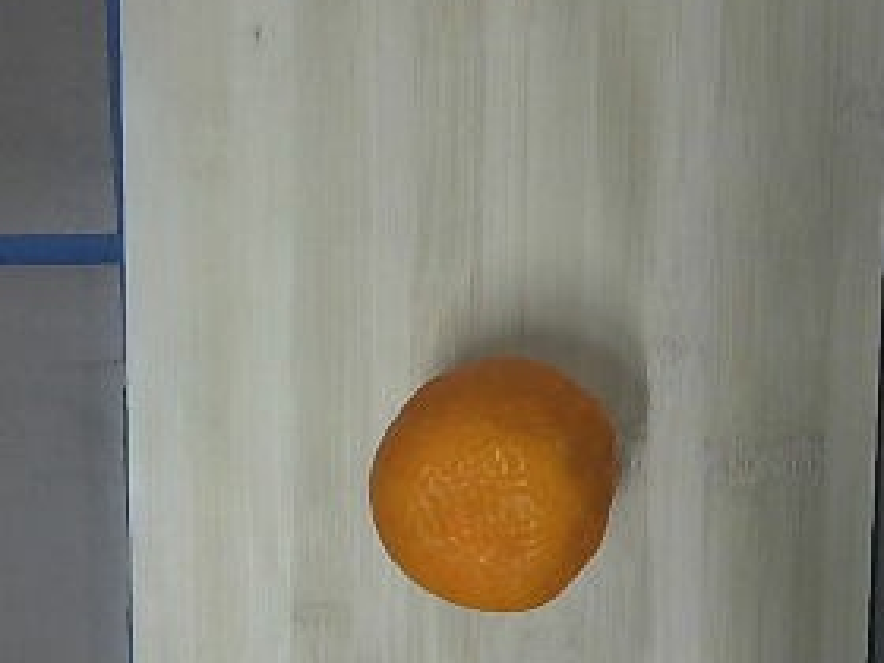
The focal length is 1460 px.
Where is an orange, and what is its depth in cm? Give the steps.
Position in the image: (490, 484)
Opposite edges: (427, 587), (567, 377)
Size in pixels = √((567 - 427)² + (587 - 377)²) = 252 px
Real size ≈ 7.3 cm
Distance from the camera = focal length · real size / size in pixels = 1460 · 7.3 / 252 = 42.3 cm
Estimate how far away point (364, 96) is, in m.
0.459
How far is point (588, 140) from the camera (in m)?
0.462
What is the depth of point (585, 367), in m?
0.471
